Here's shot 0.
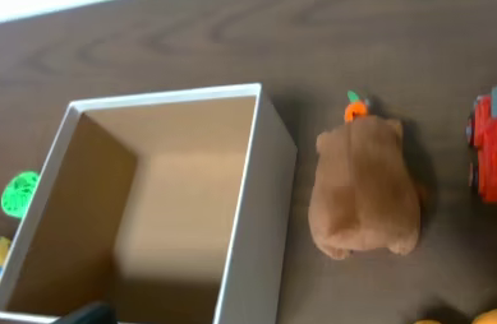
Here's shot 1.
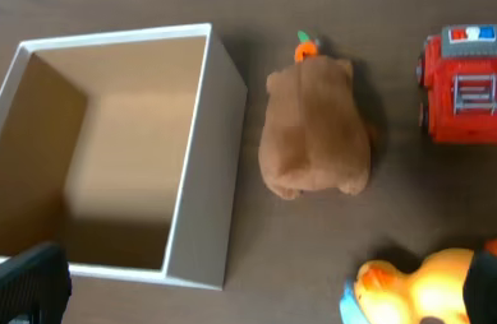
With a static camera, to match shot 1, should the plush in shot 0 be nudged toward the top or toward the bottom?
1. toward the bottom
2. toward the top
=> 2. toward the top
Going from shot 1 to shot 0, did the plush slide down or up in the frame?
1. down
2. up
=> 1. down
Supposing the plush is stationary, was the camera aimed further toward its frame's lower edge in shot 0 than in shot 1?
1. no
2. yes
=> 1. no
